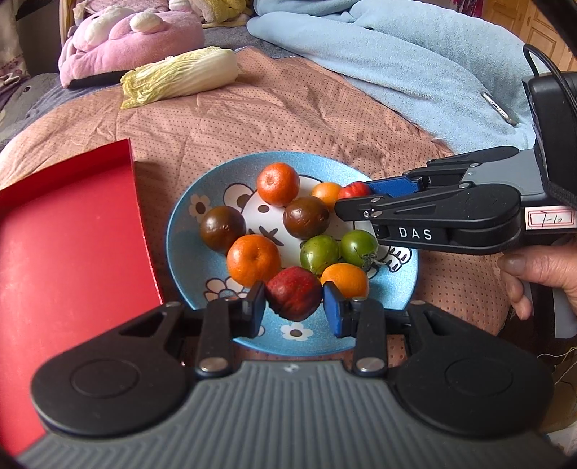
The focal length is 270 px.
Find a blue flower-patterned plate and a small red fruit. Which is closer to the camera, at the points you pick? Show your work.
Blue flower-patterned plate: at (199, 272), depth ≈ 18.7 cm
Small red fruit: at (295, 290), depth ≈ 14.2 cm
Comparison: 14.2 < 18.7
Closer: small red fruit
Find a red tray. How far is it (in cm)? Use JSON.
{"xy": [76, 272], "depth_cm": 17.2}
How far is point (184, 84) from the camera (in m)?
0.369
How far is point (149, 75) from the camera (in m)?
0.345
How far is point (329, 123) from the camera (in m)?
0.377
